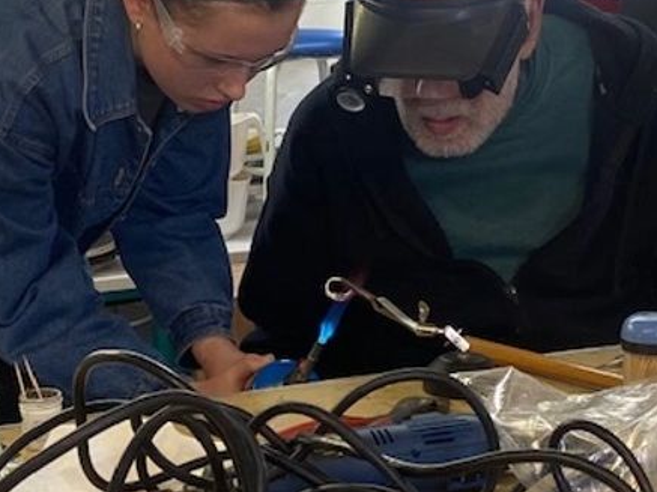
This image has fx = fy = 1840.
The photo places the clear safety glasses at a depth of 6.0 ft.
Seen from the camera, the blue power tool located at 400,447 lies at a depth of 4.9 ft.
